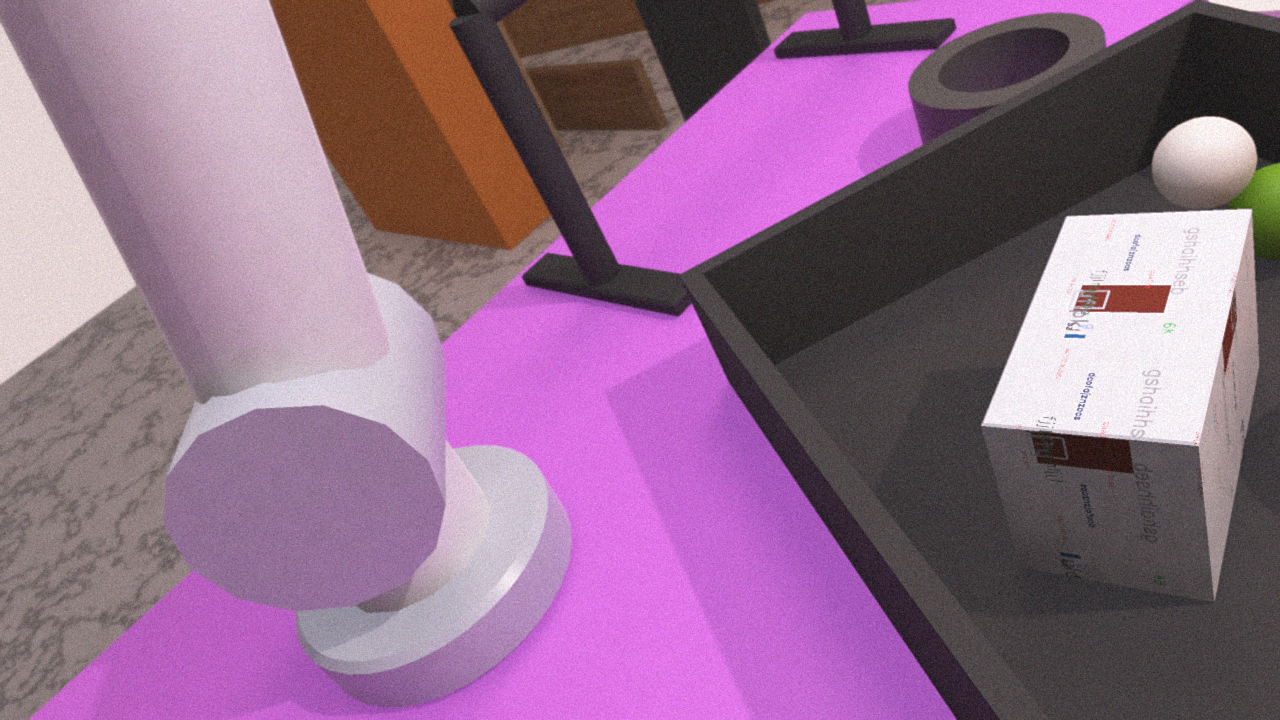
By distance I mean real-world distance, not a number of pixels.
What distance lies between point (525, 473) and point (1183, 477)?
29.2 cm

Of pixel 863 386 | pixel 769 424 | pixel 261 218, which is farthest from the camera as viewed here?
pixel 863 386

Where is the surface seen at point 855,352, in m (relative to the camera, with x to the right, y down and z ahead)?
(0.112, -0.004, 0.500)

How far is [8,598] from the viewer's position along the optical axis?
255.5cm

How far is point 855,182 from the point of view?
0.49 meters

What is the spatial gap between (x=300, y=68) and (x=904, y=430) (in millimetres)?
3004

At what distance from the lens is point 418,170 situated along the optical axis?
2.98 m

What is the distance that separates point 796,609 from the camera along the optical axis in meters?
0.40

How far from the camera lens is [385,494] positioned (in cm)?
38.2

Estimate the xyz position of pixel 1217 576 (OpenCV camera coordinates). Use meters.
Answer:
(0.197, 0.074, 0.327)

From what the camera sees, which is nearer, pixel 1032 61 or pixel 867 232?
pixel 867 232

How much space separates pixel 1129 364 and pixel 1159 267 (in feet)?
0.17

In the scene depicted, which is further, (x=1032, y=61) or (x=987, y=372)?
(x=1032, y=61)

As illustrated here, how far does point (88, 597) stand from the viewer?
2.40 metres

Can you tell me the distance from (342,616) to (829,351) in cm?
27.8

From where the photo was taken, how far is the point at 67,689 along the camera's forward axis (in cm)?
55.8

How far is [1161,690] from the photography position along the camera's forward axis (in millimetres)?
310
